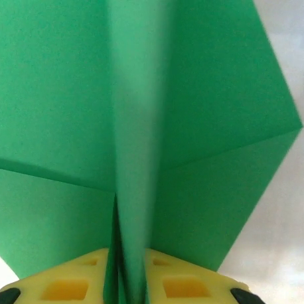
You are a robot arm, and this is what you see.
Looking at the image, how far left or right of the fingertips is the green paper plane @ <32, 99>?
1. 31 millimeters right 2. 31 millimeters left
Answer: 2. 31 millimeters left
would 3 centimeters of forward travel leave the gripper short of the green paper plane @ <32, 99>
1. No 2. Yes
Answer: 1. No
